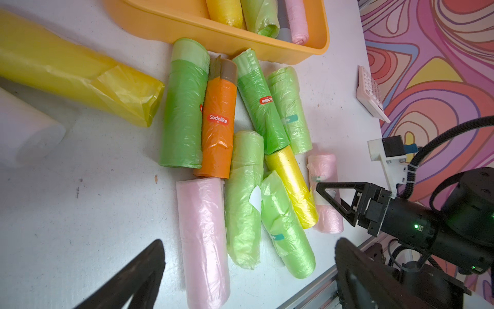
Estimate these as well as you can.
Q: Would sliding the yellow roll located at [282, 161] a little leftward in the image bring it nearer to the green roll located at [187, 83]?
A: Yes.
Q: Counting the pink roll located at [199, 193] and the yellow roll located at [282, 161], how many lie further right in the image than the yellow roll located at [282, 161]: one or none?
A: None.
